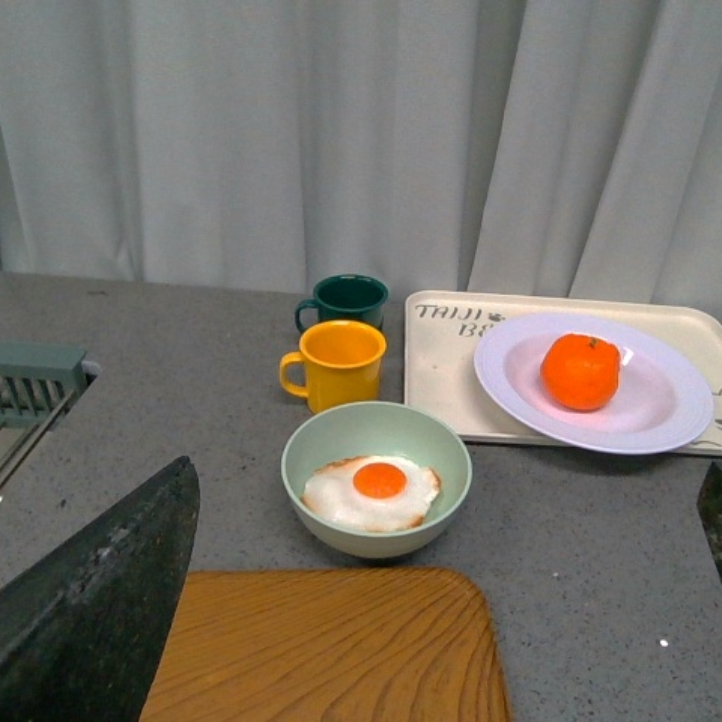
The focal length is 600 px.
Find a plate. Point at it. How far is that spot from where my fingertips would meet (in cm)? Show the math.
Where the fingertips would meet: pixel (449, 478), depth ≈ 10.2 cm
Plate: pixel (658, 409), depth ≈ 58.1 cm
Ahead = object depth - fingertip depth = 58.1 - 10.2 = 47.9 cm
Right of the fingertips ≈ 25.2 cm
Down from the fingertips ≈ 2.1 cm
Distance = √(ahead² + right² + down²) = √(47.9² + 25.2² + 2.1²) = 54.2 cm
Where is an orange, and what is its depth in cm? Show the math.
Pixel: (581, 364)
Edge pixels: (543, 359), (617, 384)
Span in the image = √((617 - 543)² + (384 - 359)²) = 78 px
Actual span ≈ 7.1 cm
Depth = focal length × actual span / span in the image = 600 × 7.1 / 78 = 54.6 cm
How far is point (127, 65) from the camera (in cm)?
62.4
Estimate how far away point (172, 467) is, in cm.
9.4
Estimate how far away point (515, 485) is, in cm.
49.3
